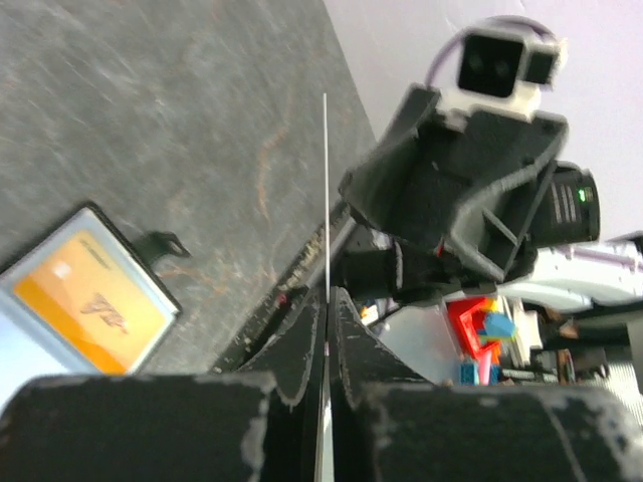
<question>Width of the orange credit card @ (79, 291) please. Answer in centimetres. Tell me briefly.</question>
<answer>Width-wise, the orange credit card @ (79, 291) comes in at 5.3 centimetres.</answer>
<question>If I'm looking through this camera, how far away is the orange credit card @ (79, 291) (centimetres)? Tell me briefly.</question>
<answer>The camera is separated from the orange credit card @ (79, 291) by 25.7 centimetres.</answer>
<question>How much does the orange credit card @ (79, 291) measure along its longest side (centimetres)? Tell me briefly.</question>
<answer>The longest visible dimension of the orange credit card @ (79, 291) is 8.5 centimetres.</answer>
